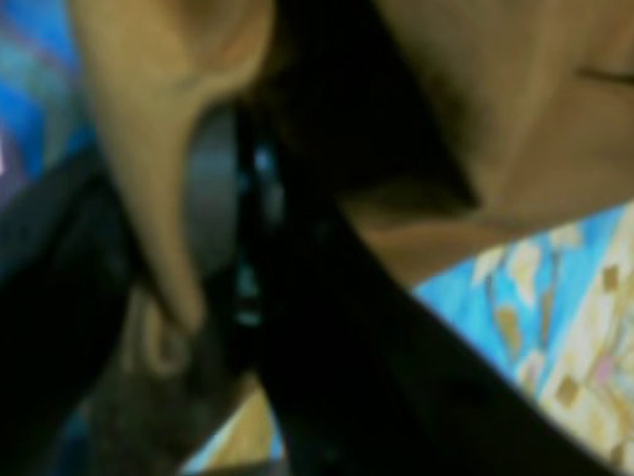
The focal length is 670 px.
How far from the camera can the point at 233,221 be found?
96 millimetres

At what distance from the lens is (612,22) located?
0.562 feet

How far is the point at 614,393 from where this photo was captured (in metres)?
0.216

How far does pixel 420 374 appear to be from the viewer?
7.0cm

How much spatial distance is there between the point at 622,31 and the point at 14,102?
144 mm

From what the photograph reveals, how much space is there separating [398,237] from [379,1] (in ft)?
0.150

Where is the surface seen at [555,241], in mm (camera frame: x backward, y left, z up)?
(-184, -58, 0)

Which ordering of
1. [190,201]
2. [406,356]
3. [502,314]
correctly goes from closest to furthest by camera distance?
[406,356] < [190,201] < [502,314]

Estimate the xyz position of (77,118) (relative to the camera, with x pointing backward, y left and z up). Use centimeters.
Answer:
(-10.5, 4.0, 2.0)

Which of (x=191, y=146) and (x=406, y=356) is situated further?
(x=191, y=146)

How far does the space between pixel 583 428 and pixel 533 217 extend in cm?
7.7

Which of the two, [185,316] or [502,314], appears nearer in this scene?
[185,316]

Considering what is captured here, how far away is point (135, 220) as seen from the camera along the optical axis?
9.1 cm

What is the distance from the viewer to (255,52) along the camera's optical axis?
0.109 meters

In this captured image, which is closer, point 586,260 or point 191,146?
point 191,146

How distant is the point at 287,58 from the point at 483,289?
0.081m

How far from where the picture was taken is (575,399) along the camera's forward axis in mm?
204

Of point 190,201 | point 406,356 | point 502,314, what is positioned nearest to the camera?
point 406,356

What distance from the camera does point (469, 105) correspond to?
0.131m

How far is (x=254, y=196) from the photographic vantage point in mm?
98

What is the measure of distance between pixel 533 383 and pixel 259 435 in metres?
0.084

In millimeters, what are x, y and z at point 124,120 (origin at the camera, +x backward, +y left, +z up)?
(-90, 27, 16)

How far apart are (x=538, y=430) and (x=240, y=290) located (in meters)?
0.046
